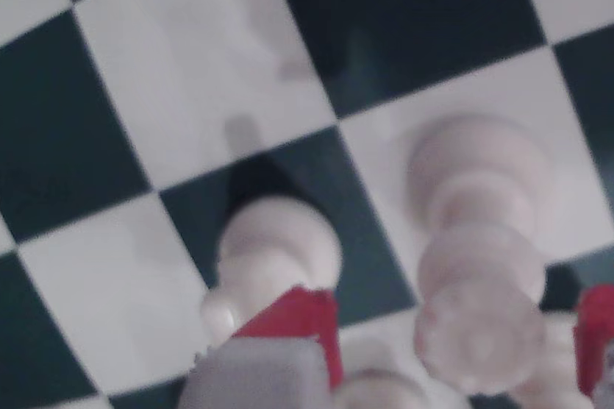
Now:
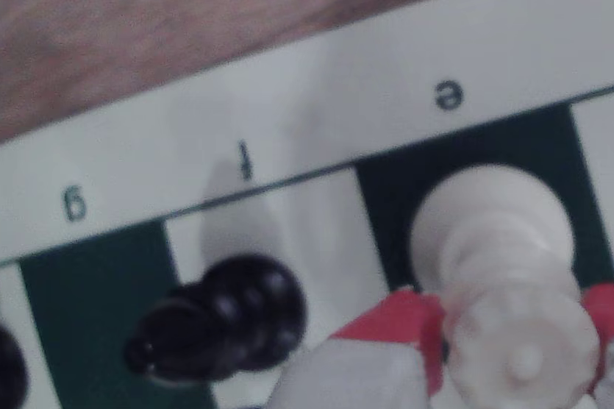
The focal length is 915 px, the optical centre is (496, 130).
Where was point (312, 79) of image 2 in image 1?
out of view
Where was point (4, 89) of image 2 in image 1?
out of view
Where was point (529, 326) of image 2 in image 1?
moved
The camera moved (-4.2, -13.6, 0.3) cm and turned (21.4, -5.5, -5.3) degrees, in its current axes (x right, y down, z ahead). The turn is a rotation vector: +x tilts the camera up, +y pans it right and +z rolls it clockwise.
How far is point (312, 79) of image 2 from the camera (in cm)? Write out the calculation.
Match in image 1: out of view, so can't triangulate
Depth: about 15.5 cm
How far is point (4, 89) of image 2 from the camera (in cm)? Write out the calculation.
Match in image 1: out of view, so can't triangulate
Depth: about 16.3 cm
